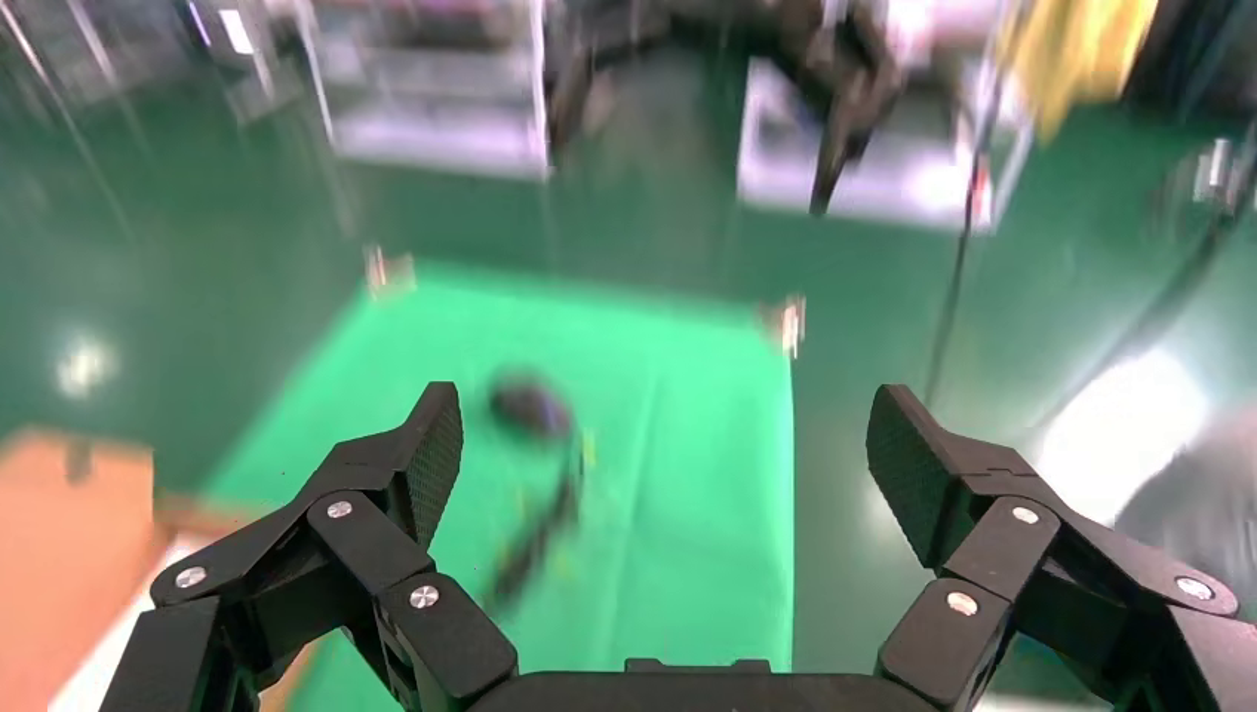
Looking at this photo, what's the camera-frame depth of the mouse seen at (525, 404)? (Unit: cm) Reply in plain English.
The camera is separated from the mouse seen at (525, 404) by 64.5 centimetres.

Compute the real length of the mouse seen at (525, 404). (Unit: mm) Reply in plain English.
Judging from the image, the mouse seen at (525, 404) is about 91 millimetres long.

